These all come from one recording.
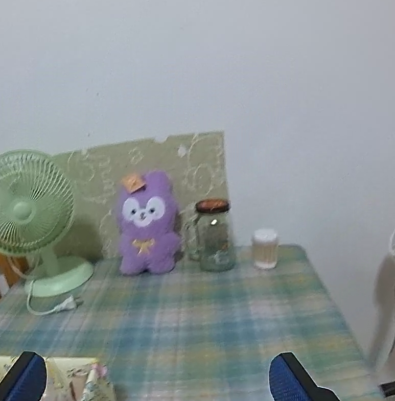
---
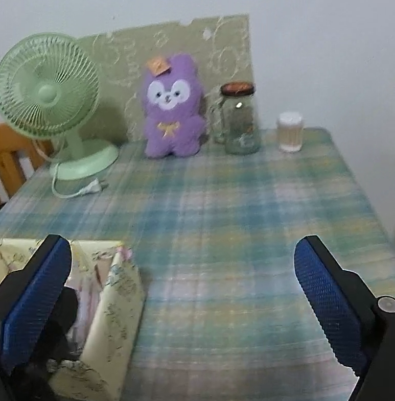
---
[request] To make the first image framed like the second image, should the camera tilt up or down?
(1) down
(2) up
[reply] (1) down
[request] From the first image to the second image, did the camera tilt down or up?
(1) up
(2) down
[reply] (2) down
